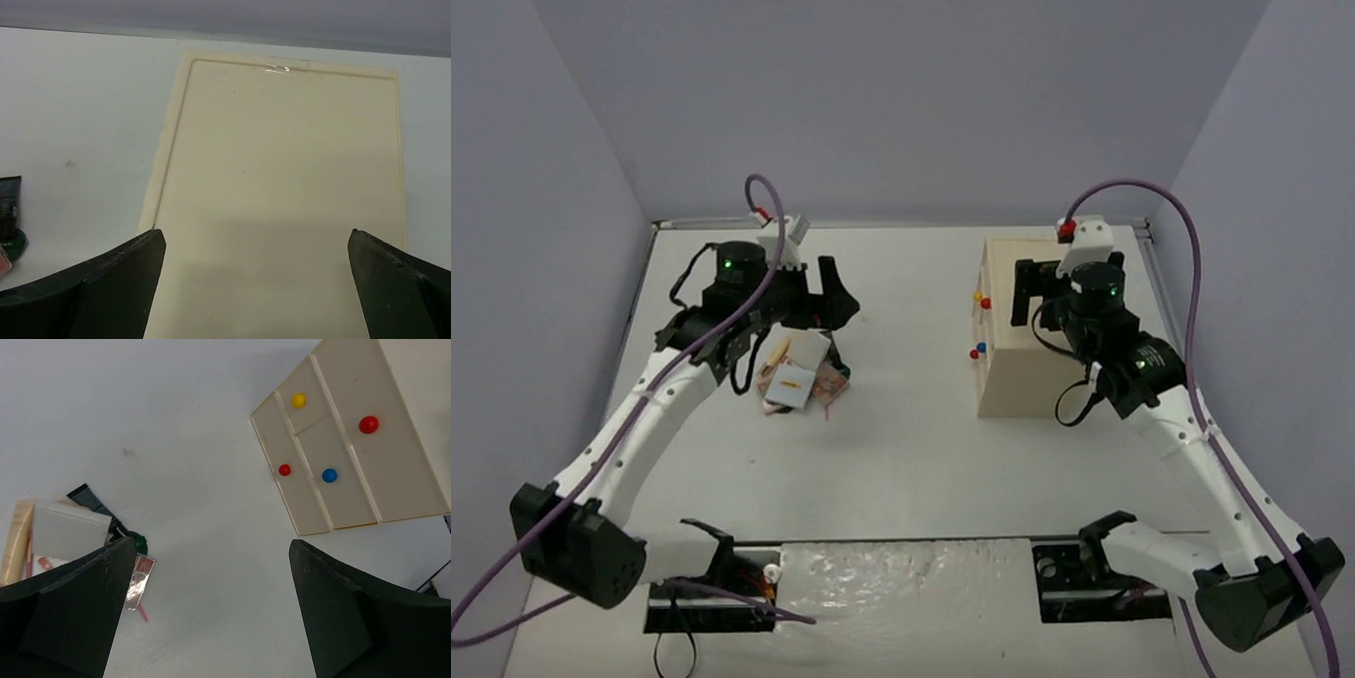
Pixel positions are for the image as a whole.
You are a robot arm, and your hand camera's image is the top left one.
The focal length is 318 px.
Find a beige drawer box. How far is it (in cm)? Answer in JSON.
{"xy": [256, 233], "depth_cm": 19.5}
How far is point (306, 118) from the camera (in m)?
0.22
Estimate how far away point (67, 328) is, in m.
0.07
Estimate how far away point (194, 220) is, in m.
0.20
